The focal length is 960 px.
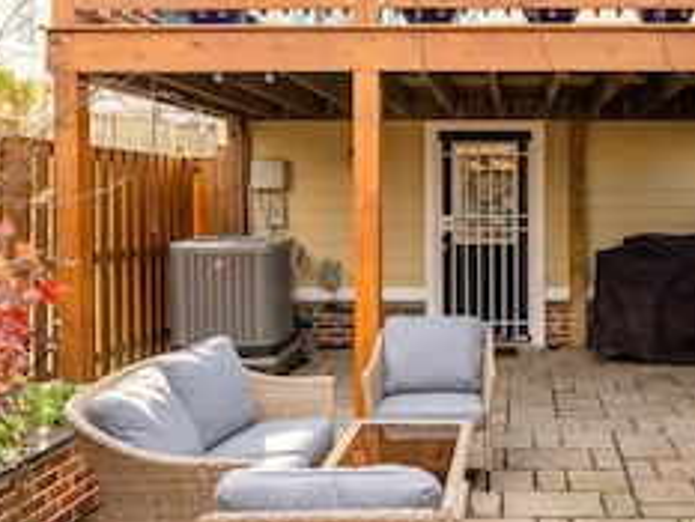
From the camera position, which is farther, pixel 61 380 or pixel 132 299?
pixel 132 299

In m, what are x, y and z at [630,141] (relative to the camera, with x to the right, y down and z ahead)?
(2.64, -1.12, 8.59)

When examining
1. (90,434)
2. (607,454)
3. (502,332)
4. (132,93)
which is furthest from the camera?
(502,332)

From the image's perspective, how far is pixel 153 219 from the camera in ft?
25.8

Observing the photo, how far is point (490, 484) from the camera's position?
4.66 m

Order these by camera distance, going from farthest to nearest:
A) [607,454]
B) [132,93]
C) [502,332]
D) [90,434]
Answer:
[502,332] → [132,93] → [607,454] → [90,434]

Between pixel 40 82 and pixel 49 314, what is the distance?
5.73 metres

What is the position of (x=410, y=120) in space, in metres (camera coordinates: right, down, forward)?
(0.62, -1.31, 9.06)

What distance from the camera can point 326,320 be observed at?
363 inches

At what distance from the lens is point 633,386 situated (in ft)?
22.6

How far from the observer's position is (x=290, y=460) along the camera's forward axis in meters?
3.69

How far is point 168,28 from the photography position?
576cm

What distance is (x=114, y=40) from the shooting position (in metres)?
5.85

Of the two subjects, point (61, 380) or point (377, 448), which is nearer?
point (377, 448)

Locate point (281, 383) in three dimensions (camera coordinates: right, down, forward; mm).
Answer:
(-271, 563, 4539)

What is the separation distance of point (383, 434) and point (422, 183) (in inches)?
206

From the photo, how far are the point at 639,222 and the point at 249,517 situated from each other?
7061 mm

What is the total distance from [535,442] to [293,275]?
3928mm

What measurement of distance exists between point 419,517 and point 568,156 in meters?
6.83

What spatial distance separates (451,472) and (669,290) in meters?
5.19

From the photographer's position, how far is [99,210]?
22.6ft

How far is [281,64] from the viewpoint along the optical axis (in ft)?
18.7

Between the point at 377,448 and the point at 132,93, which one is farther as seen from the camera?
the point at 132,93
